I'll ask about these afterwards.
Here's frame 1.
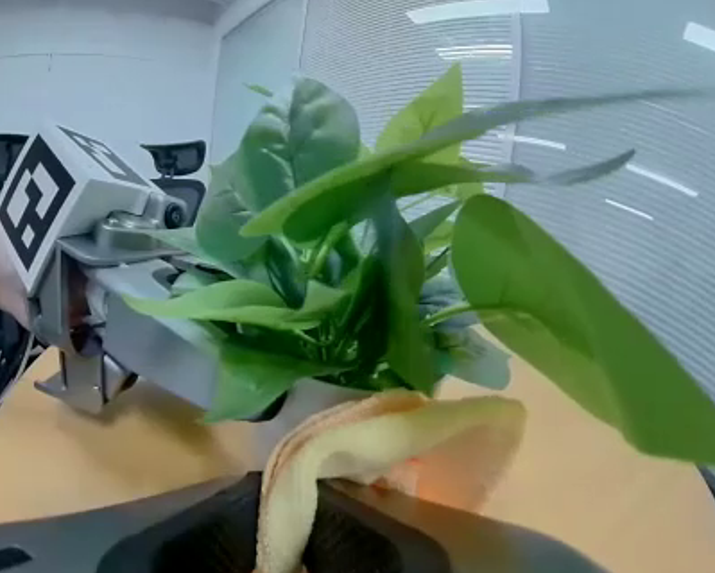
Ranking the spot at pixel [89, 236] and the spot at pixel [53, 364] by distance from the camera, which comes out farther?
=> spot at pixel [53, 364]
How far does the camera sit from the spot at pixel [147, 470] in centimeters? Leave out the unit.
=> 11.1
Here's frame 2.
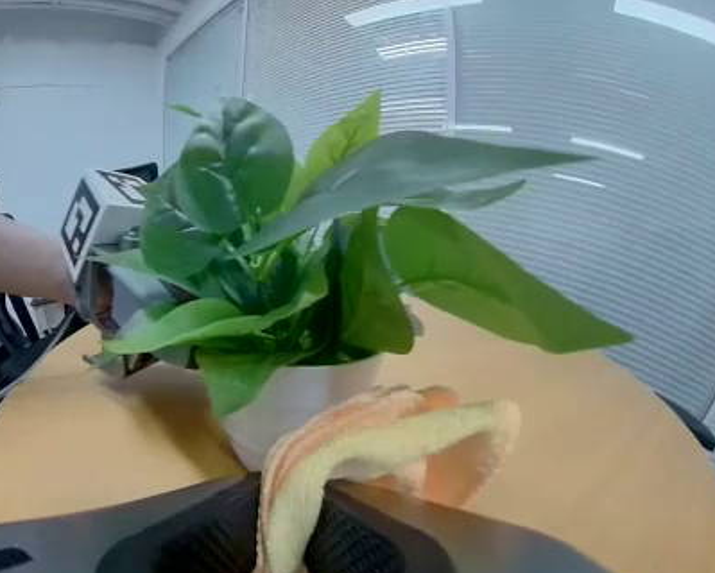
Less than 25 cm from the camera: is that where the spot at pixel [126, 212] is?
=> yes
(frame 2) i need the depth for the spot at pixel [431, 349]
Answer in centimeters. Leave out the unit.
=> 40.6
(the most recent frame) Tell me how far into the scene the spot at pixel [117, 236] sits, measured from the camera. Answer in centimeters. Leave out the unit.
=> 14.4
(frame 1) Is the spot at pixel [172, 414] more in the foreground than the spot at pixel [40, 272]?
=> no
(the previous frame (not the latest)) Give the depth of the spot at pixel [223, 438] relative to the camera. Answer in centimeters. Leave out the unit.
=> 15.6
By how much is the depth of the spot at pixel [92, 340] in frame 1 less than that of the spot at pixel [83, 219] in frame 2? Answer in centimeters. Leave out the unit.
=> 3.8
